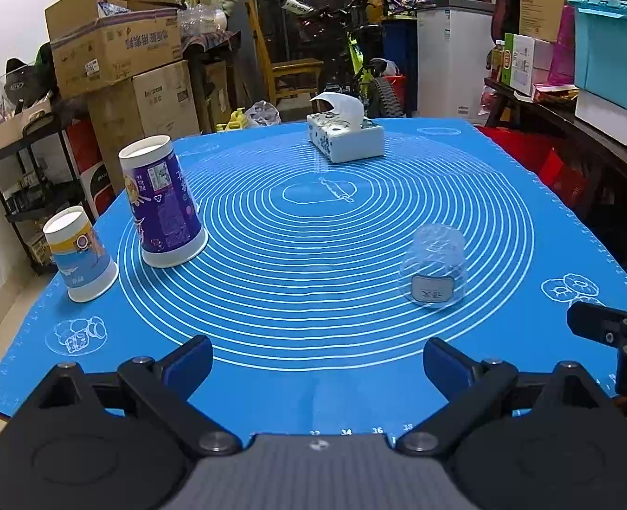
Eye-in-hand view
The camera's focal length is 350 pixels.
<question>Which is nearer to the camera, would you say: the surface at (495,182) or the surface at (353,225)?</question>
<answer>the surface at (353,225)</answer>
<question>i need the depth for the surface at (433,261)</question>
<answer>approximately 26.1 centimetres</answer>
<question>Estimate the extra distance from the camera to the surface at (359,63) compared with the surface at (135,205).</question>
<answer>approximately 102.1 centimetres</answer>
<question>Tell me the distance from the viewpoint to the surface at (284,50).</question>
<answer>approximately 282.1 centimetres</answer>
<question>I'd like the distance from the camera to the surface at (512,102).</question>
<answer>approximately 119.0 centimetres</answer>
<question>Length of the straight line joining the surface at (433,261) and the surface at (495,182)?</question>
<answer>approximately 27.2 centimetres</answer>
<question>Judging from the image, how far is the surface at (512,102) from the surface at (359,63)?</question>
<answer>approximately 68.8 centimetres</answer>
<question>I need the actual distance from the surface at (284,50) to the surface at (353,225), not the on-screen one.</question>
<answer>approximately 309.3 centimetres</answer>
